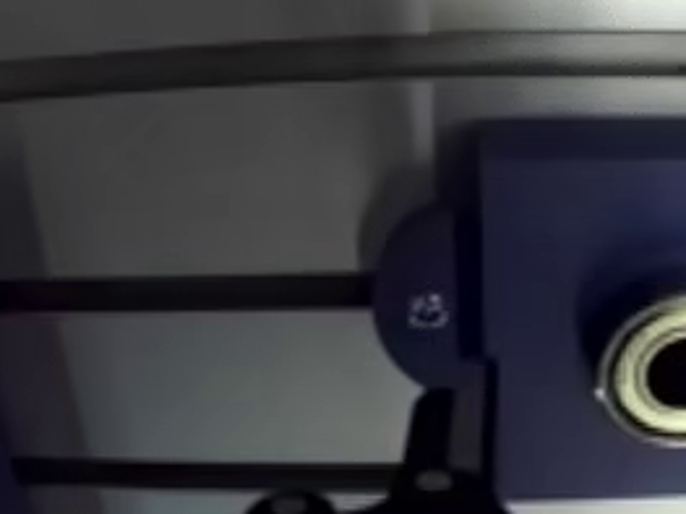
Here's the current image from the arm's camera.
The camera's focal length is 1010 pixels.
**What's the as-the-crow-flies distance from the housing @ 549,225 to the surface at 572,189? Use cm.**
0.8 cm

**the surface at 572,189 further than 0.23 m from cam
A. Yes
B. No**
B. No

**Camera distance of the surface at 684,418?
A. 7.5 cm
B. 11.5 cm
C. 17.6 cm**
C. 17.6 cm

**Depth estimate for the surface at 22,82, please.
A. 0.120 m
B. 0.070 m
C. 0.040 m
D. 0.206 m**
D. 0.206 m

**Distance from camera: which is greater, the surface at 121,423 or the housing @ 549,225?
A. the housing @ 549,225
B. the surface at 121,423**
B. the surface at 121,423

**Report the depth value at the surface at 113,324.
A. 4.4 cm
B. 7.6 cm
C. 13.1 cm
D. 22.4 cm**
D. 22.4 cm

